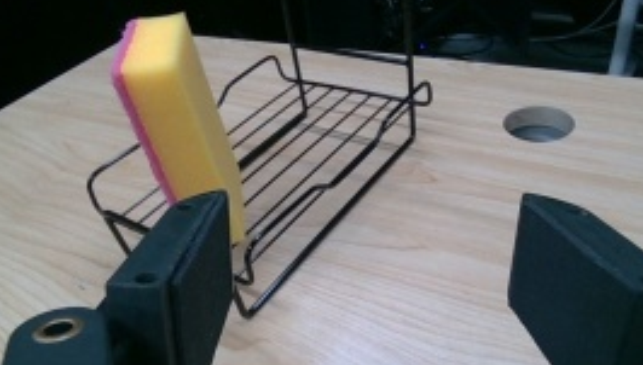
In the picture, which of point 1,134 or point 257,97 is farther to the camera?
point 1,134

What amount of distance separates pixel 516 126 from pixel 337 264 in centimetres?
19.8

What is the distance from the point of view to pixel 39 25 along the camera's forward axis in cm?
90.7

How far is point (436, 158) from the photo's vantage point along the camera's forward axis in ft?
1.247

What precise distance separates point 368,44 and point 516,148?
4.337 ft

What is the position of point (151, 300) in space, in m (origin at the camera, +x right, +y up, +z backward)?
(-0.022, -0.015, -0.068)

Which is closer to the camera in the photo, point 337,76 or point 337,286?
point 337,286

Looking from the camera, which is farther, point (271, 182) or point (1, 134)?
point (1, 134)

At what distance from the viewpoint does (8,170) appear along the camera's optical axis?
1.590 feet

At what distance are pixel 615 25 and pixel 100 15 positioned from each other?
1.583 m

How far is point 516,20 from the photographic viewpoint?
153.4 cm

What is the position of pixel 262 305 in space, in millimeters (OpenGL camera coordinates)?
(-34, -71, -298)

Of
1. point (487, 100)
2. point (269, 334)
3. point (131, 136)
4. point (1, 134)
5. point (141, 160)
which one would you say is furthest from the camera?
point (1, 134)

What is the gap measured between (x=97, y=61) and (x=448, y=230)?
53.2 cm

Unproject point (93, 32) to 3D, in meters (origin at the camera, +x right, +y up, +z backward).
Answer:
(-0.432, 0.283, -1.017)

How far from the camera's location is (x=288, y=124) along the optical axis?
1.482 feet

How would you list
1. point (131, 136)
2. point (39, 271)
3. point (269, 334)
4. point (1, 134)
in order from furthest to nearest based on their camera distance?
1. point (1, 134)
2. point (131, 136)
3. point (39, 271)
4. point (269, 334)

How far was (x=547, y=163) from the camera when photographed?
1.156ft

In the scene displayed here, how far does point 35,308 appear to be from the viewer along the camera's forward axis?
13.12 inches

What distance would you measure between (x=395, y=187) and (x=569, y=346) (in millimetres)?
281

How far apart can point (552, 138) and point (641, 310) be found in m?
0.351

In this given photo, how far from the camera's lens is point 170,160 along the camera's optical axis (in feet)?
0.833

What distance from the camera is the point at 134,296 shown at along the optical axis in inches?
2.67
